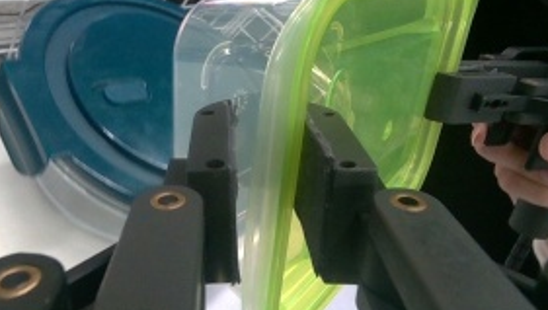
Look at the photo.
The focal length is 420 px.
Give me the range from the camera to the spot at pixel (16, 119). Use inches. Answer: About 6.4 inches
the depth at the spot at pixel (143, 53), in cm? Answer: About 21.3 centimetres
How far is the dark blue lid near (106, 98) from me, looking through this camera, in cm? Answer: About 17.9 centimetres
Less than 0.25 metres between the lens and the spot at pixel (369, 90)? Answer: Yes
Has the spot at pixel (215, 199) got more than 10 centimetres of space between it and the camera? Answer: No
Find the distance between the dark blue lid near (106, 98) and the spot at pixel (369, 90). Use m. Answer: About 0.117 metres
